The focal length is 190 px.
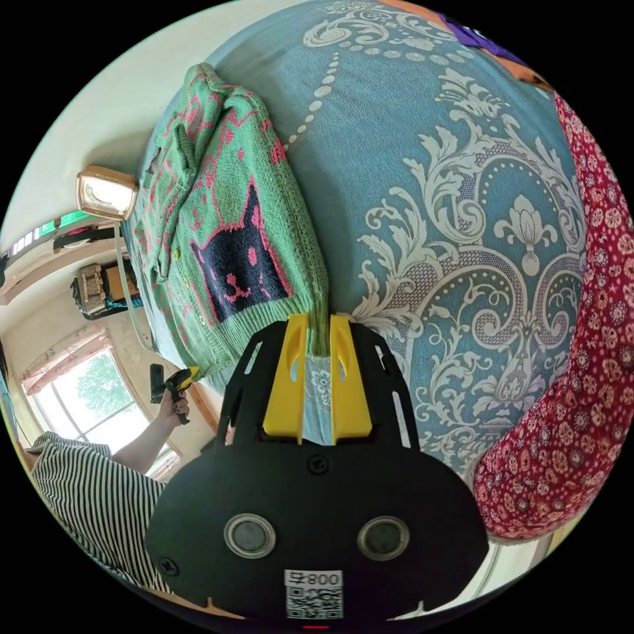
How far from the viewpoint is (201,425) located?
3.06 metres

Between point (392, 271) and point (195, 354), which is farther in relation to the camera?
point (195, 354)

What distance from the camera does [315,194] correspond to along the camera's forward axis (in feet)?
0.55

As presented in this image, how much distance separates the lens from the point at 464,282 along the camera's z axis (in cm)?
13.0

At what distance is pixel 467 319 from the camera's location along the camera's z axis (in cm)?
13.8

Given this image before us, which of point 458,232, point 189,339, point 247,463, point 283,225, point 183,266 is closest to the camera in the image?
point 247,463

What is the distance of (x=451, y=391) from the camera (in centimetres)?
16.5

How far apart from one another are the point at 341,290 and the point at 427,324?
94 mm

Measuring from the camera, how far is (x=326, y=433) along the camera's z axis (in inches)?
11.96

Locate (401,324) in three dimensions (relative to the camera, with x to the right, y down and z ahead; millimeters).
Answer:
(81, 3, 175)

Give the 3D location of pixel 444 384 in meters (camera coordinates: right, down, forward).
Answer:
(0.136, 0.069, 0.168)

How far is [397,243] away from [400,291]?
4.5 centimetres

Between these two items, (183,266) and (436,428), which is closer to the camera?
(436,428)

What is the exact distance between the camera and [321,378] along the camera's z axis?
0.843 ft

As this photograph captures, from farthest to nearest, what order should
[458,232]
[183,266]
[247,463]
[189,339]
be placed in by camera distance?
[189,339]
[183,266]
[458,232]
[247,463]

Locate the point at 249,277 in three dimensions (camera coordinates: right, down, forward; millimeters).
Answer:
(-97, -61, 240)

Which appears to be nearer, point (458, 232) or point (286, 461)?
point (286, 461)

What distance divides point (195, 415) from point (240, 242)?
4253 millimetres

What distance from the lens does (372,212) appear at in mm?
149

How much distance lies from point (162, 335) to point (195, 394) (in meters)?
3.23

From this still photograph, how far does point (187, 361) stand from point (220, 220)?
0.53 metres

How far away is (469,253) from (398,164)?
3.91 inches

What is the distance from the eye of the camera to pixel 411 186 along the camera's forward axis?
0.12 meters
